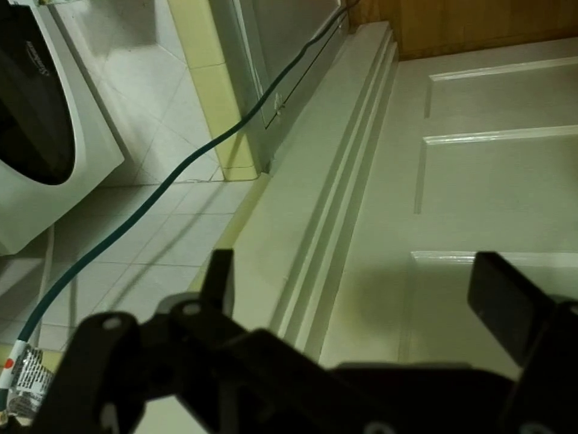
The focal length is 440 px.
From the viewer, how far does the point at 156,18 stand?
567 mm

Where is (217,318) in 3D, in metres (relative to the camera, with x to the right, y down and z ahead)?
(-0.018, 0.026, 0.110)

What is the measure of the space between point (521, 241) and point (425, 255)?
0.127 metres

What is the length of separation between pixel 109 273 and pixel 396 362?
14.46 inches

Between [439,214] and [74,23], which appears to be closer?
[74,23]

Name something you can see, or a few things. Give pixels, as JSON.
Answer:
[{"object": "dark green cable", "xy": [120, 231]}]

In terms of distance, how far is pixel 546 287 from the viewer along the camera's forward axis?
0.544 m

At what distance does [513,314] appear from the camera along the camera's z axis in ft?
0.446

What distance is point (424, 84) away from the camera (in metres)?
1.179

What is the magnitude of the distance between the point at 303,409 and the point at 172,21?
58.7 centimetres

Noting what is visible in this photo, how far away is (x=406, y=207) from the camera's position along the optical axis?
0.756 metres

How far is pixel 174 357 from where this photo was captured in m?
0.112

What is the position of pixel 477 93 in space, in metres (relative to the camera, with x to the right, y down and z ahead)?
(0.440, -0.290, 1.059)

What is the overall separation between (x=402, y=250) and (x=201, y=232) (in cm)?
29.6

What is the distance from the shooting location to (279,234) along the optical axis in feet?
1.833

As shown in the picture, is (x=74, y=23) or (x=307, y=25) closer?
(x=74, y=23)

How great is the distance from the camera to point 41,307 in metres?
0.381

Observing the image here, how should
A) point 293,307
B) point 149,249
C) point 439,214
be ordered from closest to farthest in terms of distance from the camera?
point 293,307 → point 149,249 → point 439,214
